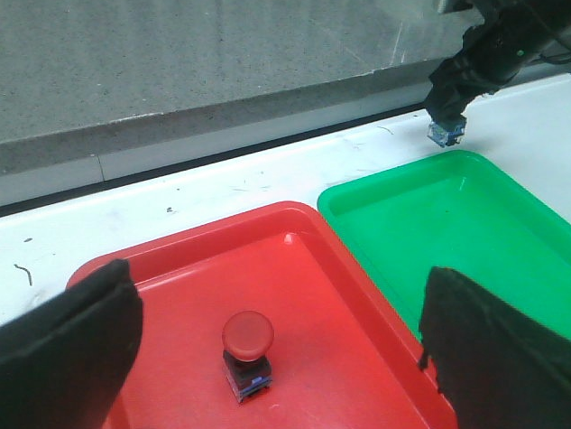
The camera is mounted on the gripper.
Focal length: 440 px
How much distance lies between the surface at 173,405 and the surface at 309,107, point to point (cm)? Format: JSON
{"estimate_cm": 39.9}

Range to the surface at 452,222 (cm)? Format: JSON
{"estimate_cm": 53.9}

From the surface at 516,390, how far is the surface at 463,180 (cm)? Format: JSON
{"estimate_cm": 56.5}

The surface at 309,107 or the surface at 516,390: which one is farther away from the camera? Format: JSON
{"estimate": "surface at 309,107"}

I'd like to know how much farther the surface at 463,180 is than the surface at 64,201 from where the camera is. I need it in cm. Format: JSON
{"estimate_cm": 8.2}

Can you measure the surface at 452,222 to the surface at 239,100 (cm)? Format: JSON
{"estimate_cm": 29.8}

which of the surface at 173,405 and the surface at 239,100 does the camera see from farther away
Format: JSON
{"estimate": "surface at 239,100"}

